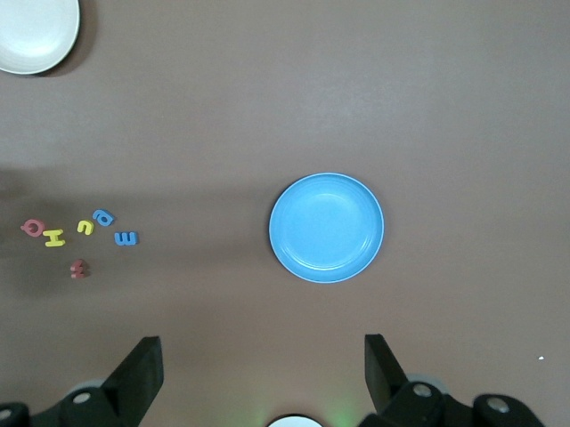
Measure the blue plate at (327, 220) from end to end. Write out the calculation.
Real size ≈ 19.7 cm
Edge pixels: (269, 227), (383, 227)
Size in the image = 383 − 269 = 114 px
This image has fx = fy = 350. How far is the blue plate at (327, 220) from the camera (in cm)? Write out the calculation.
Depth = focal length × real size ÷ size in the image = 350 × 19.7 ÷ 114 = 60.5 cm
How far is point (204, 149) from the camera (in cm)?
58.9
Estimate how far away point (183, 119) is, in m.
0.578
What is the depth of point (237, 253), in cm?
62.8
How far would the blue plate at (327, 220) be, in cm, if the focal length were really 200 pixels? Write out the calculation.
Depth = focal length × real size ÷ size in the image = 200 × 19.7 ÷ 114 = 34.6 cm
